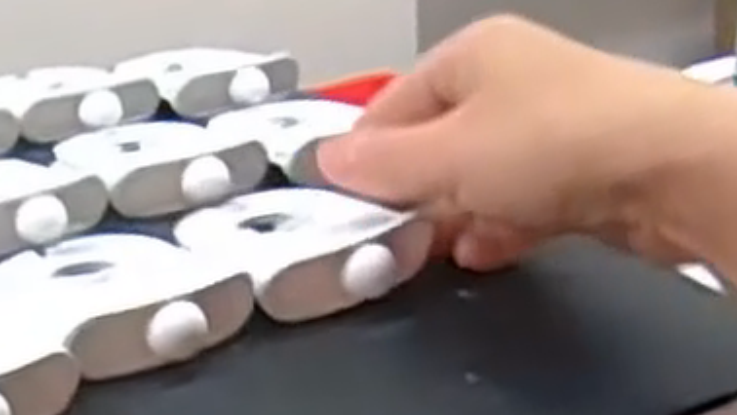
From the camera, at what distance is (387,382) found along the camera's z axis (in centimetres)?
35.9

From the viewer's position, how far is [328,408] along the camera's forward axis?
0.35 meters

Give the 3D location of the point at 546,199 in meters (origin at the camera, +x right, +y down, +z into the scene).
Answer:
(0.044, -0.002, 0.348)

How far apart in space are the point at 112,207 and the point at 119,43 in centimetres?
112.8

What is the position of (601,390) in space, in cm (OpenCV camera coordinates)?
(5.9, 4.7, 35.2)

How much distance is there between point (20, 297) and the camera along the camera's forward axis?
0.39 metres

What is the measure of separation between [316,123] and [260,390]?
17.9 centimetres

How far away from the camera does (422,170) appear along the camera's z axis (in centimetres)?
38.2

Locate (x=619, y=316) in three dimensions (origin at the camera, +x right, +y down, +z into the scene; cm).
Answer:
(7.0, 3.1, 39.0)

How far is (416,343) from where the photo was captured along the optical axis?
14.95 inches

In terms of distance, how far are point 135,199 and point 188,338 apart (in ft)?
0.35

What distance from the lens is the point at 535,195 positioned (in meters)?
0.35

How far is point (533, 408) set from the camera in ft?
1.13

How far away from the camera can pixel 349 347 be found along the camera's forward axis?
37.8cm

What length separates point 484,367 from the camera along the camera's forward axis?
36.4cm
